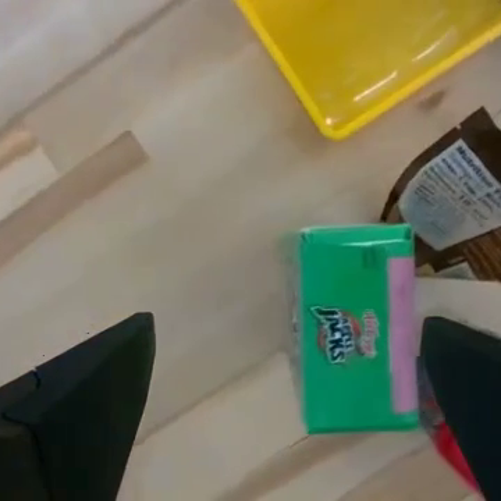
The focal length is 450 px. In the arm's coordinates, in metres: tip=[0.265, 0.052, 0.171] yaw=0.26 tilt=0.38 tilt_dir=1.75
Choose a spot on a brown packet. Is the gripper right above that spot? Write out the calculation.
Brown packet: pixel (496, 209)
Where the gripper would land: (258, 293)
Error right in the picture ≈ 0.093 m
Error up in the picture ≈ 0.039 m
Picture right, in the arm's axes = (cos(yaw), sin(yaw)) = (cos(0.26), sin(0.26)) = (0.966, 0.257)
Picture up, in the arm's axes = (-sin(yaw), cos(yaw)) = (-0.257, 0.966)
Move = error right × picture right + error up × picture up = 0.093 × (0.966, 0.257) + 0.039 × (-0.257, 0.966) = (0.080, 0.062) m
Target = tip + move = (0.265, 0.052) + (0.080, 0.062) = (0.345, 0.114) m
Distance to move = √(0.080² + 0.062²) = 0.101 m
Lined up (within 0.02 m)? 0.101 ≥ 0.02, so no
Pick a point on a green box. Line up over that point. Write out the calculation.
Green box: pixel (355, 330)
Where the gripper would land: (258, 293)
Error right in the picture ≈ 0.028 m
Error up in the picture ≈ -0.005 m
Picture right, in the arm's axes = (cos(yaw), sin(yaw)) = (cos(0.26), sin(0.26)) = (0.966, 0.257)
Picture up, in the arm's axes = (-sin(yaw), cos(yaw)) = (-0.257, 0.966)
Move = error right × picture right + error up × picture up = 0.028 × (0.966, 0.257) + (-0.005) × (-0.257, 0.966) = (0.028, 0.002) m
Target = tip + move = (0.265, 0.052) + (0.028, 0.002) = (0.293, 0.054) m
Distance to move = √(0.028² + 0.002²) = 0.028 m
Already lined up (within 0.02 m)? 0.028 ≥ 0.02, so no
